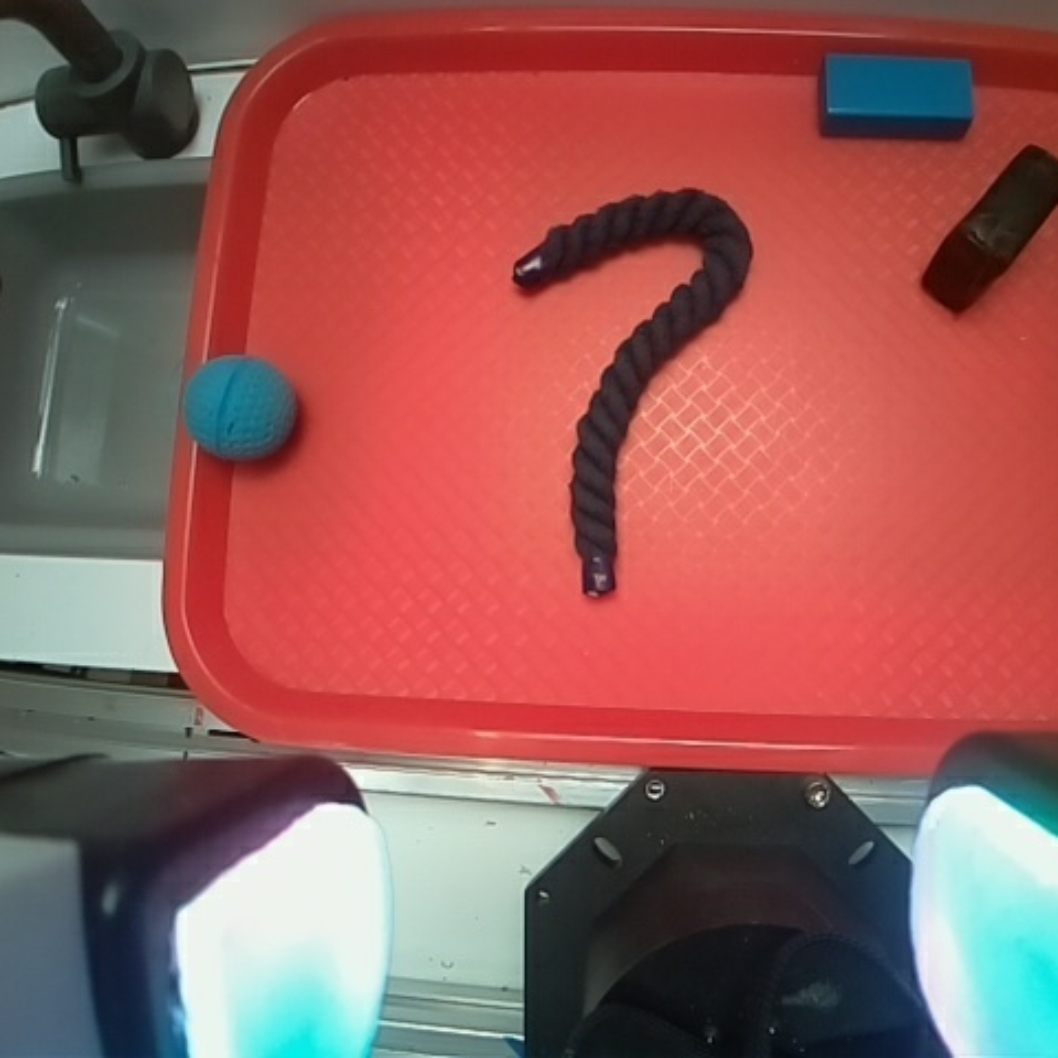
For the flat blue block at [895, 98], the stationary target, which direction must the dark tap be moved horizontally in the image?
Right.
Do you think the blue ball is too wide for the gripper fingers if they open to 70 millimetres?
No.
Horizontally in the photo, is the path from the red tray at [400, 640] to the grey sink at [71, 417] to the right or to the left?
Left.
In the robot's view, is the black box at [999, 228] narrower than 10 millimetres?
No.
